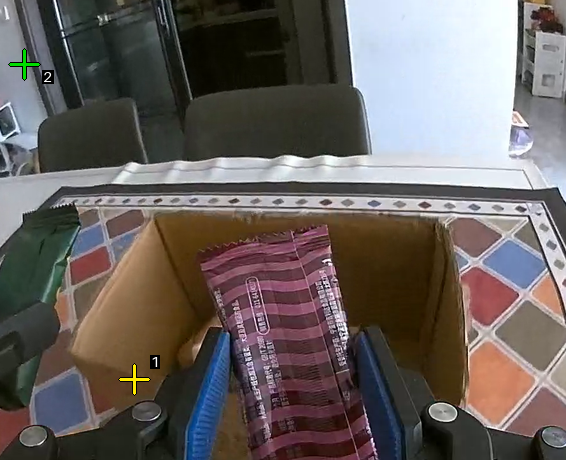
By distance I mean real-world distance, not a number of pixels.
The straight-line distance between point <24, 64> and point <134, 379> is 211.0 cm.
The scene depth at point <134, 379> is 19.5 cm.
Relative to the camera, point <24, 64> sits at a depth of 158.9 cm.
